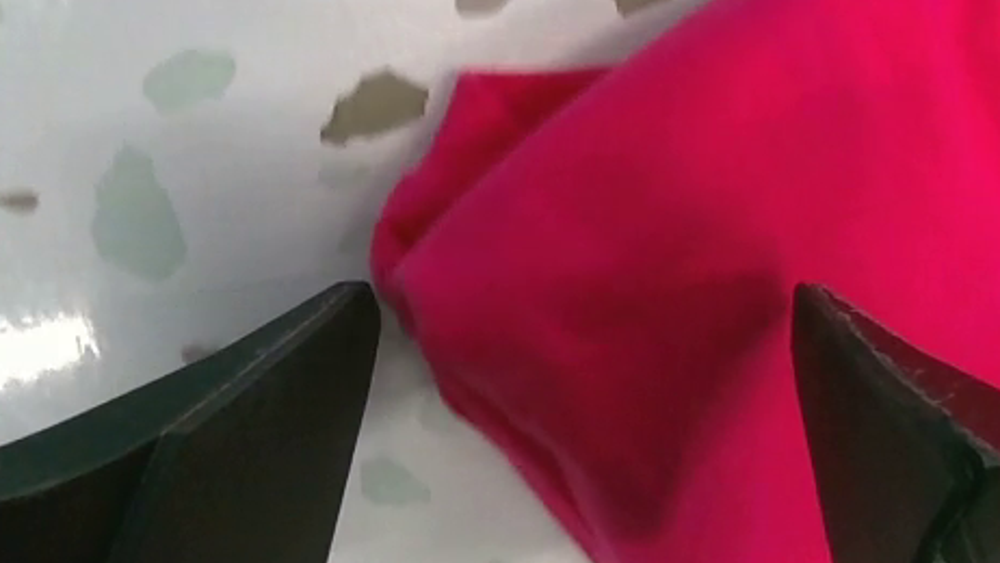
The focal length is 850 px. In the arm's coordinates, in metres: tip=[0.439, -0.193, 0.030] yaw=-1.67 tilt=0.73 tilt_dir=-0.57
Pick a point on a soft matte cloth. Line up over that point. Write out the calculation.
Soft matte cloth: at (994, 105)
Where the gripper would land: (579, 300)
Gap right in the picture ≈ 0.087 m
Gap up in the picture ≈ 0.031 m
Picture right, in the arm's axes = (cos(yaw), sin(yaw)) = (cos(-1.67), sin(-1.67)) = (-0.099, -0.995)
Picture up, in the arm's axes = (-sin(yaw), cos(yaw)) = (0.995, -0.099)
Move = gap right × picture right + gap up × picture up = 0.087 × (-0.099, -0.995) + 0.031 × (0.995, -0.099) = (0.022, -0.090) m
Target = tip + move = (0.439, -0.193) + (0.022, -0.090) = (0.461, -0.283) m
Distance to move = √(0.022² + (-0.090)²) = 0.093 m
Lined up before moving (within 0.02 m)? 0.093 ≥ 0.02, so no
